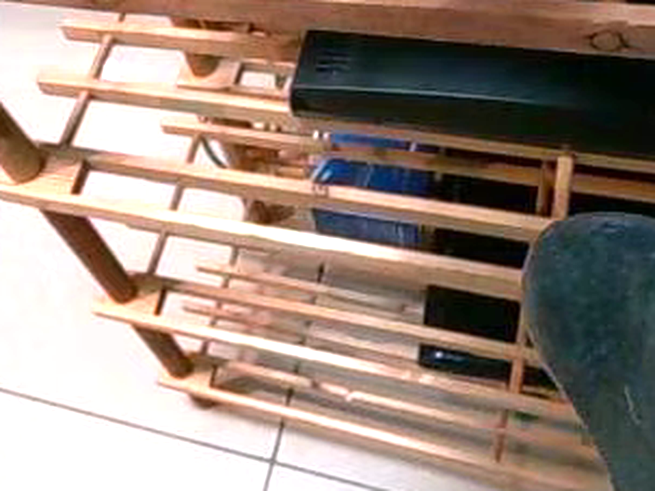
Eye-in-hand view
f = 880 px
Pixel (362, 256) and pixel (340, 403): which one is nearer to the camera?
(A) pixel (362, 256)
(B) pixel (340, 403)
A
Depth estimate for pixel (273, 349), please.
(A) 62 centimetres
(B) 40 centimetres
A
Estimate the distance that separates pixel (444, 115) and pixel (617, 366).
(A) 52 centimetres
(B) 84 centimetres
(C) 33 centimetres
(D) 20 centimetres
C
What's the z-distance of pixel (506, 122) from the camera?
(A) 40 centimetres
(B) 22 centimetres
A
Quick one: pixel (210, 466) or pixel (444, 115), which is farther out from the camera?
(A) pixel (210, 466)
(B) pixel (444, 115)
A
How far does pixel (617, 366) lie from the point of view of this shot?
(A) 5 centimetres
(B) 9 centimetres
B
